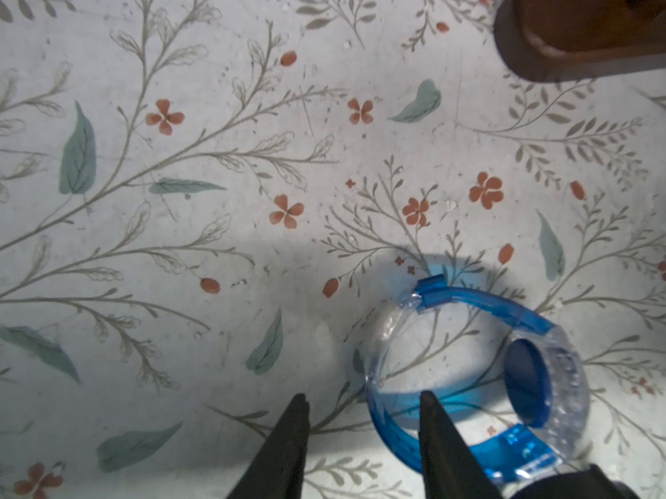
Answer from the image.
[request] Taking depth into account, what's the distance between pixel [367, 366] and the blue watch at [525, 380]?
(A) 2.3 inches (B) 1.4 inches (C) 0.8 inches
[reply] (A)
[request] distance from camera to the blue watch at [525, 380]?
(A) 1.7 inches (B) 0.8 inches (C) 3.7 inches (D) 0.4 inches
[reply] (C)
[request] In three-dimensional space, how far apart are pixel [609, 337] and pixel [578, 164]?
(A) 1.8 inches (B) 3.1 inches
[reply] (B)
